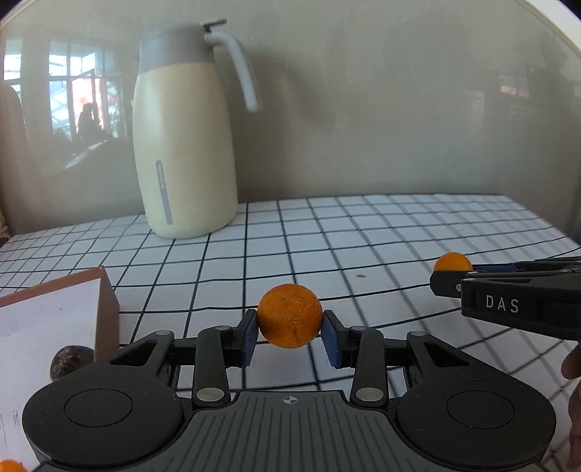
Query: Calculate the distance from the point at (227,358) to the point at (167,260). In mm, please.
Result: 227 mm
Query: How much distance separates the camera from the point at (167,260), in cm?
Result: 29.0 cm
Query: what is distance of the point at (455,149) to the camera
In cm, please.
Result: 45.2 cm
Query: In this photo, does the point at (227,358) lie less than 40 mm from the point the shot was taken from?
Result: nope
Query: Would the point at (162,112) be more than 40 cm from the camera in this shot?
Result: nope
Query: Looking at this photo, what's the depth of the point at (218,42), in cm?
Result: 24.0 cm
